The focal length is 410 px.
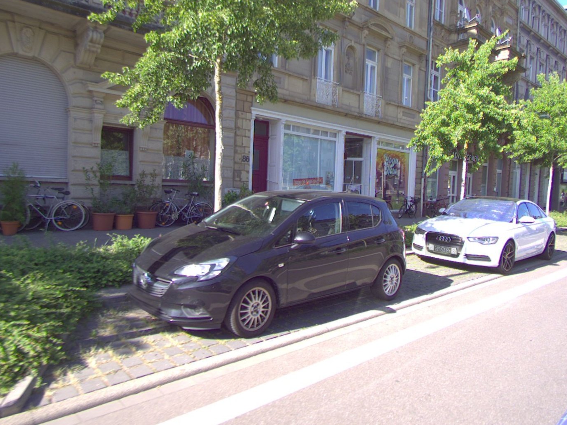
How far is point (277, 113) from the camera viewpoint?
566 inches

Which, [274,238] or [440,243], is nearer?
[274,238]

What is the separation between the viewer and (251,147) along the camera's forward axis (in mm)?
13774

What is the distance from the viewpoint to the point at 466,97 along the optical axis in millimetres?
12599

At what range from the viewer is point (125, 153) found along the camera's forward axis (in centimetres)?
1126

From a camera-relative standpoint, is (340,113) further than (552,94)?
No

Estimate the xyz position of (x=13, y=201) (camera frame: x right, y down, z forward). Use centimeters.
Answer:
(-574, -22, 837)

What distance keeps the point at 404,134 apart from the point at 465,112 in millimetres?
6845

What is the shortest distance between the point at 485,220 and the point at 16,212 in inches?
388

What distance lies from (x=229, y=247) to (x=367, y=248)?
2.09m

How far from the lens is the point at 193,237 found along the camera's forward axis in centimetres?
438

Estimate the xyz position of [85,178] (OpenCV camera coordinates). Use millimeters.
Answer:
(-4756, -779, 9570)

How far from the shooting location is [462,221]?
875 cm

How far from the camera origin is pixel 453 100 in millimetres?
13668

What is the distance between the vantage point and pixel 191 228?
4.83 metres

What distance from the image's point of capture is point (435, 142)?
44.6 ft

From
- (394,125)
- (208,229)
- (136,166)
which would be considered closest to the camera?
(208,229)

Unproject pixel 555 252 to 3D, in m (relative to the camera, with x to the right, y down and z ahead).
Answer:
(7.18, 1.00, 11.37)

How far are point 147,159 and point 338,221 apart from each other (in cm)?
754

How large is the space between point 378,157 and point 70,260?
15570mm

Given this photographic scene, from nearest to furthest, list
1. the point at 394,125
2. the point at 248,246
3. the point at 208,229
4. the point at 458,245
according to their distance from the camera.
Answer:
the point at 248,246, the point at 208,229, the point at 458,245, the point at 394,125

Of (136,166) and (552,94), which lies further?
(552,94)

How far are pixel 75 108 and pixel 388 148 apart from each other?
46.4 feet
